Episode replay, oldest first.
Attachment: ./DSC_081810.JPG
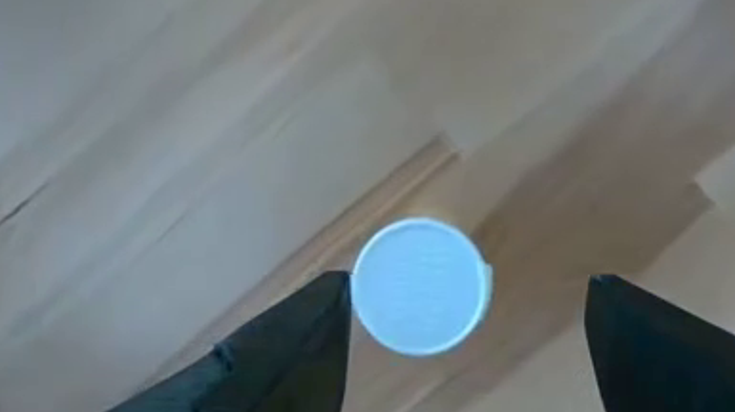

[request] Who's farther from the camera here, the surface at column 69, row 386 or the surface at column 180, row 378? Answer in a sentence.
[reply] The surface at column 69, row 386 is farther.
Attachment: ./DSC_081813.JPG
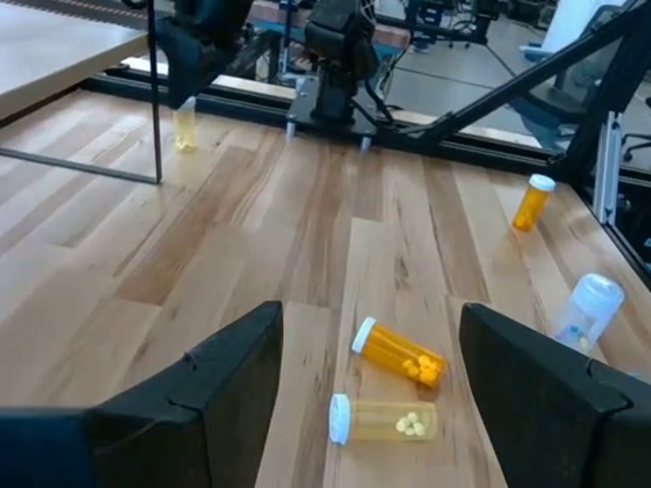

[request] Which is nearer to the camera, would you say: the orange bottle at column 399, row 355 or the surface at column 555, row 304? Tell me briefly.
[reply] the orange bottle at column 399, row 355
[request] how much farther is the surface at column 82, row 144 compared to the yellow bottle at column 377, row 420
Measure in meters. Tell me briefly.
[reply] Around 0.246 meters deeper.
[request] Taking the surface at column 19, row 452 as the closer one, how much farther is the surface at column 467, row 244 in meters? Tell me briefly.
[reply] About 0.418 meters further away.
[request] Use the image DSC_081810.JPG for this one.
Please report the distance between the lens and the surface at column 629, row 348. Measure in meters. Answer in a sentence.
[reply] The depth is 0.086 meters.
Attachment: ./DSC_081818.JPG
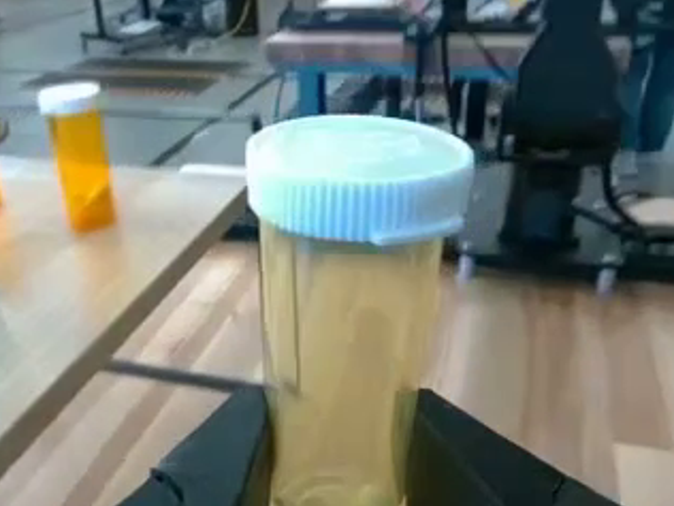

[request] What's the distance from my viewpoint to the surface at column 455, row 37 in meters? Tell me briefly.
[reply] Approximately 1.598 meters.
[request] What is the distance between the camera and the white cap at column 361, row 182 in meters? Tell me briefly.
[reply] Depth: 0.078 meters.
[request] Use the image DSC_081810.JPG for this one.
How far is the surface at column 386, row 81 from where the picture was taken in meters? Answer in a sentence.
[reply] It's roughly 0.187 meters from the lens.
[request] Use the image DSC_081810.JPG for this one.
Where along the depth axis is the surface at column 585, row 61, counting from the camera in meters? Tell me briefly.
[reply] 0.177 meters.
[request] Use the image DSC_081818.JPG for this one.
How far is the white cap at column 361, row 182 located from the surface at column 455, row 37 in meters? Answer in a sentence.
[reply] My estimate is 1.611 meters.
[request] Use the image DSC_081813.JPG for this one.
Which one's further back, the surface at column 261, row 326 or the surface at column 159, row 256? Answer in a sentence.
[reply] The surface at column 159, row 256 is more distant.
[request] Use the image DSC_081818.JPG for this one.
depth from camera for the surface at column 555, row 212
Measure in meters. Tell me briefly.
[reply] 0.561 meters, roughly.
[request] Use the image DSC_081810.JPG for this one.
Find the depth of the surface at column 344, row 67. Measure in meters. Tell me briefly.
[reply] Somewhere near 0.188 meters.
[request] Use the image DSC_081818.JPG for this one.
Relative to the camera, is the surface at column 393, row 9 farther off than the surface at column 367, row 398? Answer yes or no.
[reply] yes
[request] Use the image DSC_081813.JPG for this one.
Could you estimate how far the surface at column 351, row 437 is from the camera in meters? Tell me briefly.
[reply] Around 0.260 meters.
